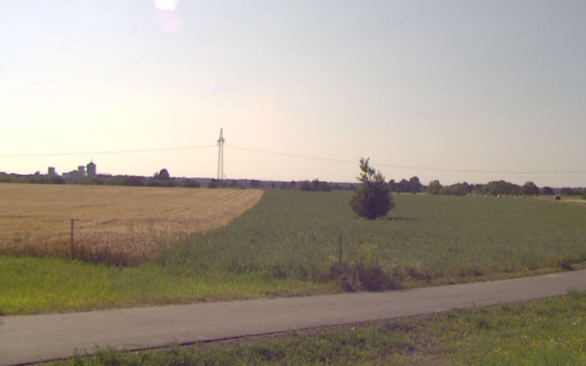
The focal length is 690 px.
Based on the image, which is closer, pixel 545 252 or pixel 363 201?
pixel 545 252

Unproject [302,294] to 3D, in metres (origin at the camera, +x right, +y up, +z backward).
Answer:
(0.21, -2.28, -14.71)

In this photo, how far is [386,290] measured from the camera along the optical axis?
53.4ft

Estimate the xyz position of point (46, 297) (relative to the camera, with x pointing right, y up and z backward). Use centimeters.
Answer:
(-441, -198, -1242)

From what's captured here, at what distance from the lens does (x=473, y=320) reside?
39.4ft

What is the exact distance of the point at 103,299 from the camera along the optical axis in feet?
41.0

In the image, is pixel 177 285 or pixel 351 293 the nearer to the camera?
pixel 177 285

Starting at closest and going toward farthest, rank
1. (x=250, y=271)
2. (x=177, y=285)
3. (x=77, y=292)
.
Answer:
1. (x=77, y=292)
2. (x=177, y=285)
3. (x=250, y=271)

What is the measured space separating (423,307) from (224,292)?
4064 mm

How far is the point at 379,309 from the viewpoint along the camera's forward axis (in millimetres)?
12561

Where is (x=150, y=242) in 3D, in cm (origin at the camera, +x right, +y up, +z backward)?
(-442, -179, -2156)

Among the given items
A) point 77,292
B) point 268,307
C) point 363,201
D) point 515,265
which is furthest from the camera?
point 363,201

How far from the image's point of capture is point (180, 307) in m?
12.0

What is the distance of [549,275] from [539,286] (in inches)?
169

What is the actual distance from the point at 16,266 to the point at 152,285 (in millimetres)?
5500

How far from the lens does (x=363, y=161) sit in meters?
77.1

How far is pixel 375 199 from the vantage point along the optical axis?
7482cm

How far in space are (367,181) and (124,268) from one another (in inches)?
2330

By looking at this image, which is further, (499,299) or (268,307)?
(499,299)

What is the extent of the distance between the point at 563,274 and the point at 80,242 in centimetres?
1557

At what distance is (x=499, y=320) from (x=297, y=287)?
4.75 meters

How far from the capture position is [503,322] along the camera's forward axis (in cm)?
1216

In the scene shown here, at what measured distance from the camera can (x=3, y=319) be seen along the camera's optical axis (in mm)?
10079
